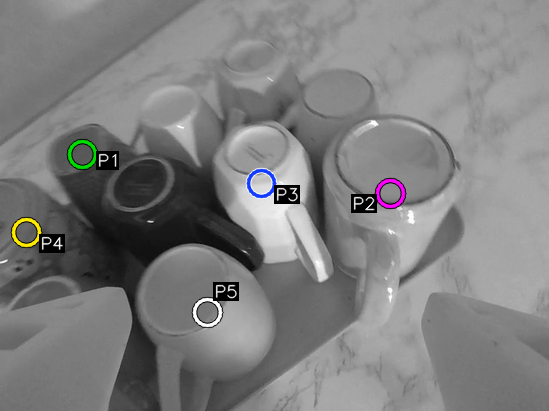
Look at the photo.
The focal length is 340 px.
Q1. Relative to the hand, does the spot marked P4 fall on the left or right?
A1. Left

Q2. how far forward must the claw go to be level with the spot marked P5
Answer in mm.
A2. About 63 mm

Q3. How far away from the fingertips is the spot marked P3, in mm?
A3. About 136 mm

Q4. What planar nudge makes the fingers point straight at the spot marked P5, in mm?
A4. Left: 39 mm / down: 72 mm

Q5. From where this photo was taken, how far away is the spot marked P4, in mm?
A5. About 219 mm

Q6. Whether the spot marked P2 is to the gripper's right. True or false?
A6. True

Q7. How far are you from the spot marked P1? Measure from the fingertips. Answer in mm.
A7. About 240 mm

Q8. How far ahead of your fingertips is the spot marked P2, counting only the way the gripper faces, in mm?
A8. About 109 mm

